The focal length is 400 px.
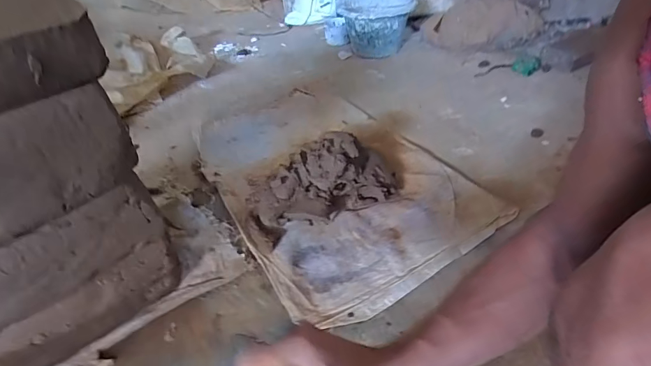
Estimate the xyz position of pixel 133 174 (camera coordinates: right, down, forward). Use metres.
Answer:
(-0.242, -0.010, 0.500)

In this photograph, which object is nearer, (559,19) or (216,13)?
(559,19)

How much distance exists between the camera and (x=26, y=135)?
389 millimetres

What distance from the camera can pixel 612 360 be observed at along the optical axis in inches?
5.83

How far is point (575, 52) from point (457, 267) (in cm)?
85.4

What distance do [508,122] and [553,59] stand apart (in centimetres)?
35.4

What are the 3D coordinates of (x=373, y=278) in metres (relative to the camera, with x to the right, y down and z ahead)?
(0.079, 0.157, 0.654)

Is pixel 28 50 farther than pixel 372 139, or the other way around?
pixel 372 139

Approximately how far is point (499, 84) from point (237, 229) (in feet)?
2.642

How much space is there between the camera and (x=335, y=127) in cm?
101.7

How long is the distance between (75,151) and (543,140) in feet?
2.955

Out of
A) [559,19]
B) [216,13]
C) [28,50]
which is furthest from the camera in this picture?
[216,13]

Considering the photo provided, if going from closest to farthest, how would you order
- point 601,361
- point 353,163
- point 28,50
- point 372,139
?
point 601,361
point 28,50
point 353,163
point 372,139

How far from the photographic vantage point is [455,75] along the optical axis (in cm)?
117.1

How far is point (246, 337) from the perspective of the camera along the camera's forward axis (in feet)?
1.946

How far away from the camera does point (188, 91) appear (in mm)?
1204

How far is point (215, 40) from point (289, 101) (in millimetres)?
633

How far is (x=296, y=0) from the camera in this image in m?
1.572

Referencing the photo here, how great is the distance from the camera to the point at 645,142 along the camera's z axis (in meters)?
0.255

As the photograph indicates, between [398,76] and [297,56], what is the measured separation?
0.377 metres

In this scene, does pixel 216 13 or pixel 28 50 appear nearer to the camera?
pixel 28 50

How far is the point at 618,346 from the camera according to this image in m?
0.147

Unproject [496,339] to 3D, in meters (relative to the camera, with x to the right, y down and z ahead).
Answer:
(0.154, 0.142, 0.359)
